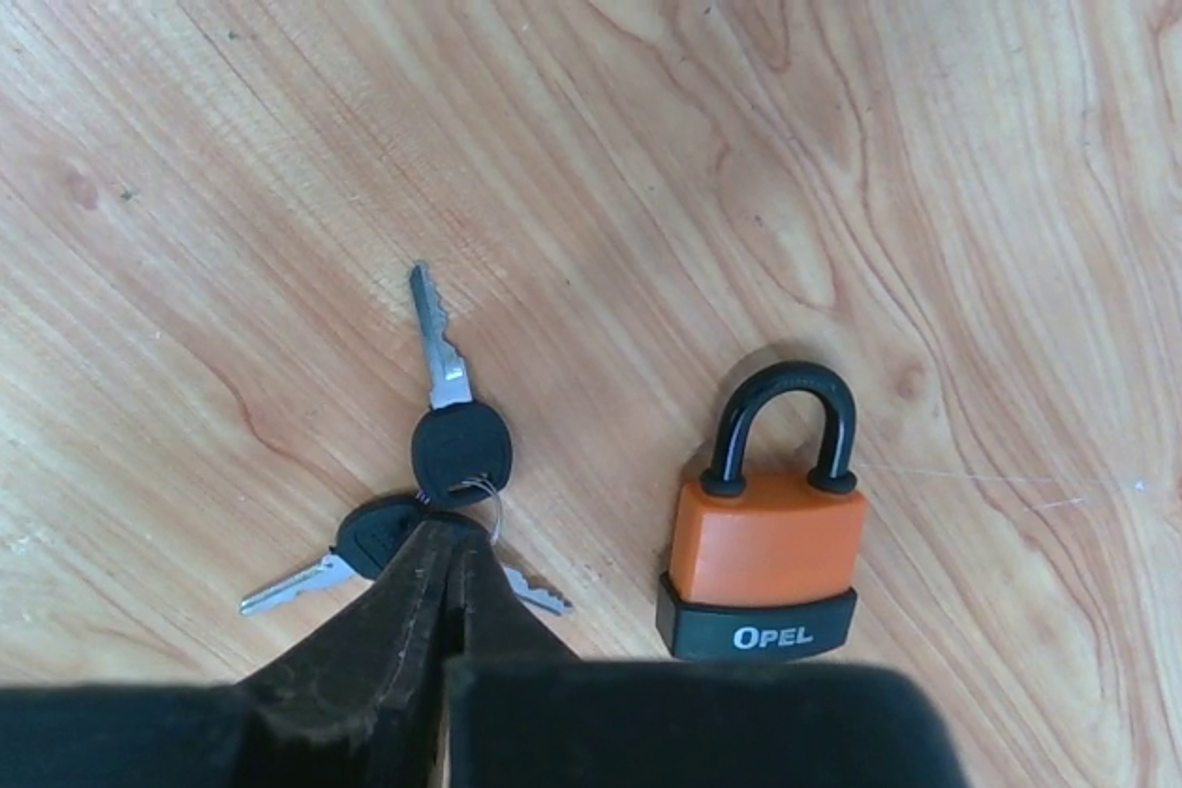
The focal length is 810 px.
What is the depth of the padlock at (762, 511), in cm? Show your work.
Actual span ≈ 4.3 cm
Edges: (679, 501), (864, 525)
Span in the image = √((864 - 679)² + (525 - 501)²) = 187 px
Depth = focal length × actual span / span in the image = 810 × 4.3 / 187 = 18.6 cm
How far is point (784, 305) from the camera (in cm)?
17.6
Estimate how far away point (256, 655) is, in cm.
20.6
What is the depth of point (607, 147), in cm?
15.6
